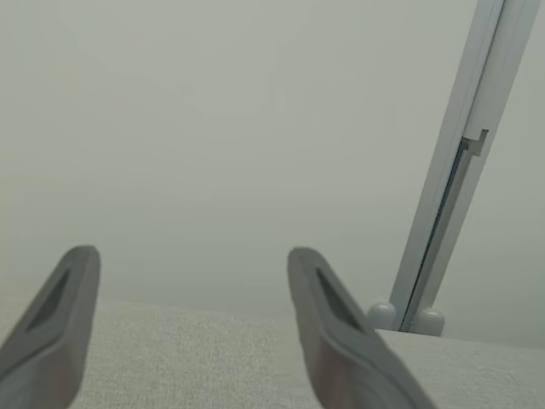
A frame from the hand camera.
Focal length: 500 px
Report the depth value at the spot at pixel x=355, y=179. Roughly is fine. approximately 70 centimetres
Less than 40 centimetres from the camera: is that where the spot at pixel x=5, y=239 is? no
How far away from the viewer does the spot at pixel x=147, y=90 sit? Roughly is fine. approximately 64 centimetres
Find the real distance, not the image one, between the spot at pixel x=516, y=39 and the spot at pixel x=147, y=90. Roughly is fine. approximately 46 centimetres
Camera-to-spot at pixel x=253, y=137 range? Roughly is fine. approximately 67 centimetres
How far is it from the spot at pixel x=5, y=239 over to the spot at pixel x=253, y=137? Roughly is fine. approximately 40 centimetres
